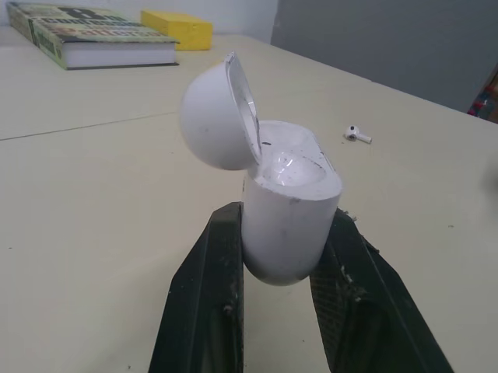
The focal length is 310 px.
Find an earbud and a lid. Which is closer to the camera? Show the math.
Earbud: pixel (353, 134), depth: about 33.1 cm
Lid: pixel (219, 120), depth: about 5.9 cm
Compare the depths: 5.9 < 33.1
Closer to the camera: lid
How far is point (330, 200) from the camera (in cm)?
6.3
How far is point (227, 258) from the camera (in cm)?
6.5
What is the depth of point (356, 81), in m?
0.610
